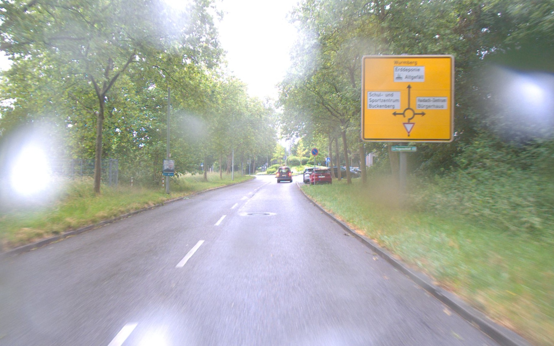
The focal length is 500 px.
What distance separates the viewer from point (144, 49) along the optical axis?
18906 mm

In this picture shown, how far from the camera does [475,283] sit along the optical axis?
5623 millimetres

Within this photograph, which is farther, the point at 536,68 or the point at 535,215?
the point at 536,68

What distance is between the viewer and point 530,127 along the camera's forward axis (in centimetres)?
2047

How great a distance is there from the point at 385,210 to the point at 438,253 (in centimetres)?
733

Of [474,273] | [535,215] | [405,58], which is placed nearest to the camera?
[474,273]

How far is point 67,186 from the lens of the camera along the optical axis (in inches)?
884

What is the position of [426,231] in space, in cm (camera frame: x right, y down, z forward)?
(312, 116, 1035)

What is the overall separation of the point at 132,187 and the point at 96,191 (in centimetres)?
524

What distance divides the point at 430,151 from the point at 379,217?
69.2 ft

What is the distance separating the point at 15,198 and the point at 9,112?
19219 mm

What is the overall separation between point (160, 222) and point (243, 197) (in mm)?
12200

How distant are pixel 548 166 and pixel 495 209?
8.03 feet

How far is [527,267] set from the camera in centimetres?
653

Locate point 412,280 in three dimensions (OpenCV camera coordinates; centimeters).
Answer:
(189, 143, 694)

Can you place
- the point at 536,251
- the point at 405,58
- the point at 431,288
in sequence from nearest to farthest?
the point at 431,288, the point at 536,251, the point at 405,58

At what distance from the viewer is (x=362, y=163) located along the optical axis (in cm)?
1533

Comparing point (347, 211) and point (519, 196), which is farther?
point (347, 211)

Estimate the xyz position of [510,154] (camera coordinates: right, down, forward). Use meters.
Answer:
(7.97, -0.62, 16.90)

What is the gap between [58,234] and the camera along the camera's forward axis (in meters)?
11.5

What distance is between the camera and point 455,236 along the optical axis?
29.7 ft

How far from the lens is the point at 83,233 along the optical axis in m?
12.7

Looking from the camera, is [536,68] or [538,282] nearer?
[538,282]
